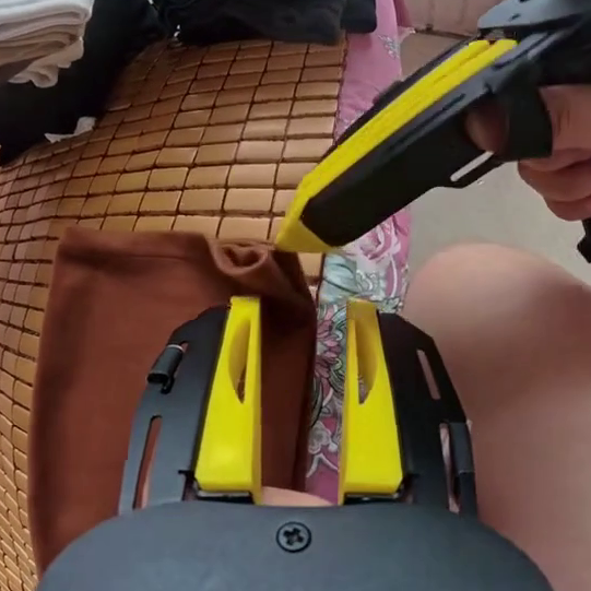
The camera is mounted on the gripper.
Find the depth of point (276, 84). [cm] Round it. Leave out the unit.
29
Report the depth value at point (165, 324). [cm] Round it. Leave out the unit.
24
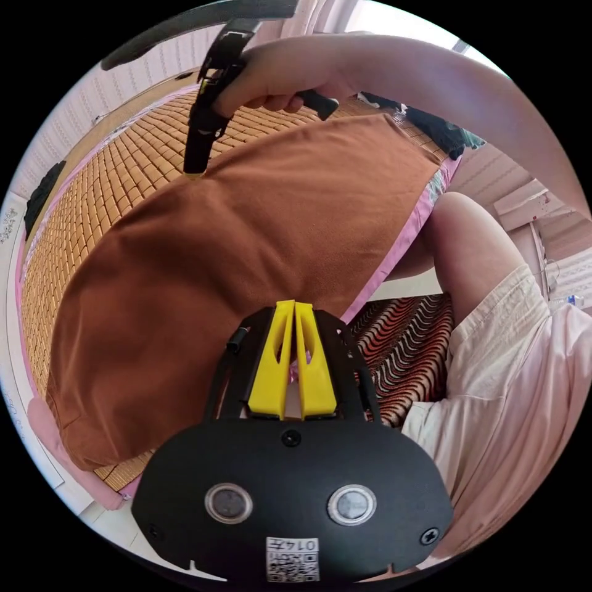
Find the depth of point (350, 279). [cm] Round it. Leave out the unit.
20
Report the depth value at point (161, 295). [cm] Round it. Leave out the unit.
16
